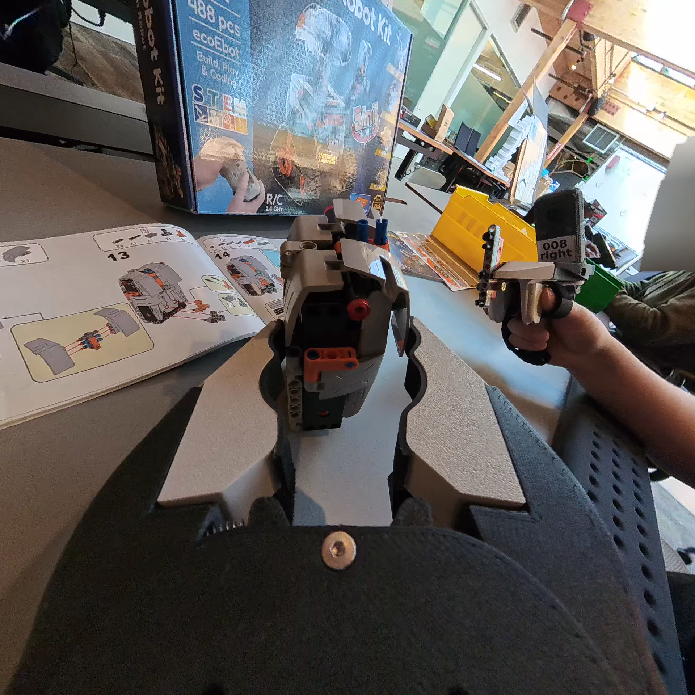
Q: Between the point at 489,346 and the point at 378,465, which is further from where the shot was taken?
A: The point at 489,346 is more distant.
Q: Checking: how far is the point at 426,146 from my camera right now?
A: Maybe 113.0 inches.
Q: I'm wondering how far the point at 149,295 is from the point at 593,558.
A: Just about 9.2 inches.
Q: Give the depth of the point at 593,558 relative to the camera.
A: 2.1 inches, roughly.
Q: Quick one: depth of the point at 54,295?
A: About 6.7 inches from the camera.
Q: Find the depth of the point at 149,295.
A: Estimated at 7.6 inches.
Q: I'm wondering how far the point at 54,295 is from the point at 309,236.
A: Around 6.4 inches.
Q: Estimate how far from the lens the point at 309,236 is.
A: 5.0 inches, roughly.
